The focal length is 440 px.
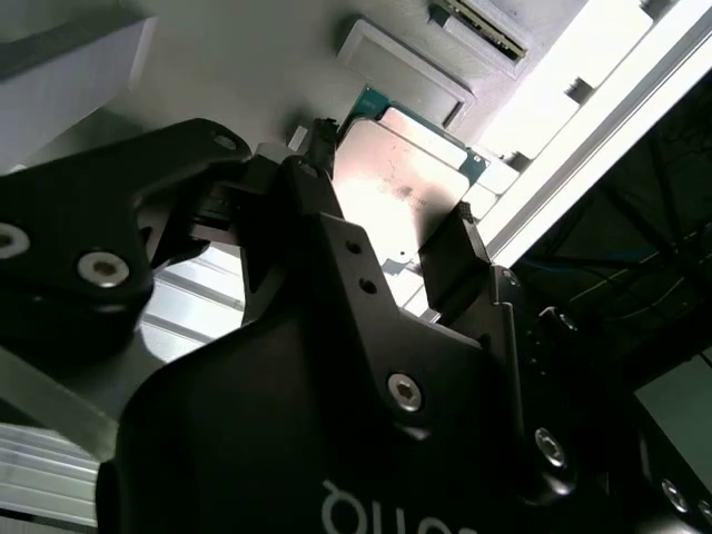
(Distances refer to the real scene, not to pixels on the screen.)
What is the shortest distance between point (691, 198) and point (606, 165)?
1225mm

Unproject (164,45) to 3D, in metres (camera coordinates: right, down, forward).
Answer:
(-0.077, -0.089, 0.177)

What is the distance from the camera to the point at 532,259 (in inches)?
47.45

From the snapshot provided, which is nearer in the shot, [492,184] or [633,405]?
[633,405]

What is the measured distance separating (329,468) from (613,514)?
5.8 cm

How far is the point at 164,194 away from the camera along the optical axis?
87 mm

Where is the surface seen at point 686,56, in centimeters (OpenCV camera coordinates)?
(14.3, -9.0, 18.7)

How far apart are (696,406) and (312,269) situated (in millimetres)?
1347

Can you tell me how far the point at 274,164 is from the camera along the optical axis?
121 millimetres

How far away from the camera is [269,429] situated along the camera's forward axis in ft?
0.202

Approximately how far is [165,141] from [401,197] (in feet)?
0.248

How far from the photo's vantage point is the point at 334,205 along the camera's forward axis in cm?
10.6

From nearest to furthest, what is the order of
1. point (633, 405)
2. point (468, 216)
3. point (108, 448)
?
point (108, 448) < point (633, 405) < point (468, 216)

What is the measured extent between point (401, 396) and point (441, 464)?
13mm

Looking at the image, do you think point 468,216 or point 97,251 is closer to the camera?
point 97,251

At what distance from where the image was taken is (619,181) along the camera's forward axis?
1103 mm

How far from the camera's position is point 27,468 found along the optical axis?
0.392 metres

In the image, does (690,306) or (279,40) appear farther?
(690,306)

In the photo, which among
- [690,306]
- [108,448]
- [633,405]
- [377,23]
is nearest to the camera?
[108,448]

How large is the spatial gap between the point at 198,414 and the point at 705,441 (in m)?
1.418

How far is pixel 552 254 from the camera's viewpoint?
1.201 metres

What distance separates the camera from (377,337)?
74 millimetres

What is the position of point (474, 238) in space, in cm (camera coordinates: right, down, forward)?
(3.9, -0.9, 14.1)
